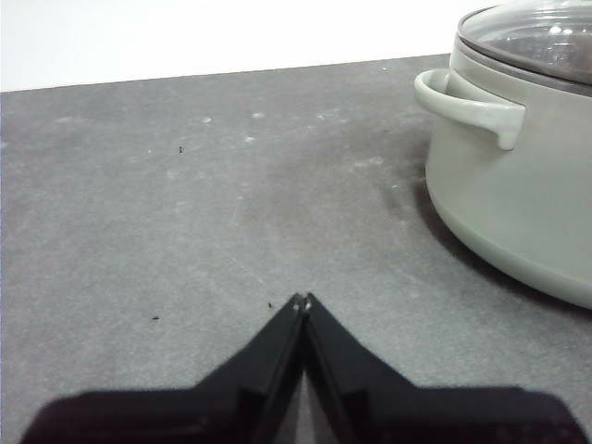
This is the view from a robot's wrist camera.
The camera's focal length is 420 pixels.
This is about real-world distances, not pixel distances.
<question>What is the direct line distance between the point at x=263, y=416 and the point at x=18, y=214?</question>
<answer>38.2 centimetres</answer>
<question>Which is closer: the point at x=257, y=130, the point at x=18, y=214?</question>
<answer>The point at x=18, y=214</answer>
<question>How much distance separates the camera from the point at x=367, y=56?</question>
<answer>71.2 centimetres</answer>
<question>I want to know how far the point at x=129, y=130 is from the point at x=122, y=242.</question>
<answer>22.6 centimetres</answer>
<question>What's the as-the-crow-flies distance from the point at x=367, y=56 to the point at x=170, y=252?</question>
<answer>54.0 centimetres</answer>
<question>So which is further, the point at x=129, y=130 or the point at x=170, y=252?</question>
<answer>The point at x=129, y=130</answer>
